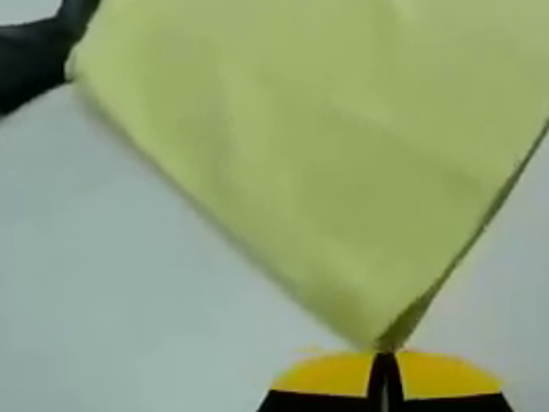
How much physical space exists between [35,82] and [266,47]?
0.549 ft

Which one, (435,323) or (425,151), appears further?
(425,151)

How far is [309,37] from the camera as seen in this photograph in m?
0.218

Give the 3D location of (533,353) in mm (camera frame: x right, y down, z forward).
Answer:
(78, 50, 114)

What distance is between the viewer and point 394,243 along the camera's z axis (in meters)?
0.147

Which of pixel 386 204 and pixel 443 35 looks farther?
pixel 443 35

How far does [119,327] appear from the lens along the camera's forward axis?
156 millimetres

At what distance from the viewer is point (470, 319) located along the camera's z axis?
0.416ft

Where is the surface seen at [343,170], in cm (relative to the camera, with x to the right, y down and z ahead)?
(2.7, -1.4, 16.8)

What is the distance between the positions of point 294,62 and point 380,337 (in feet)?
0.458

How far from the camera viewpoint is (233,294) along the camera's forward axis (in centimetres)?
15.3

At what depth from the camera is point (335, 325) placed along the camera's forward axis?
138mm

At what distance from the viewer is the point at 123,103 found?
218mm

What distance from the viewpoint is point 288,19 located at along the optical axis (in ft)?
0.761

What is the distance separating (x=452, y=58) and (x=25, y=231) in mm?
232

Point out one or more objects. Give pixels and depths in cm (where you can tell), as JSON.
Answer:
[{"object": "yellow garment", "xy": [345, 56], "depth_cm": 20.5}, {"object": "white table", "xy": [39, 302], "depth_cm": 17.0}, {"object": "dark garment", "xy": [19, 56]}]

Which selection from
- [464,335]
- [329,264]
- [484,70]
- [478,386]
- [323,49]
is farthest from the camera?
[323,49]

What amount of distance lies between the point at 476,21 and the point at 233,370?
0.687 ft
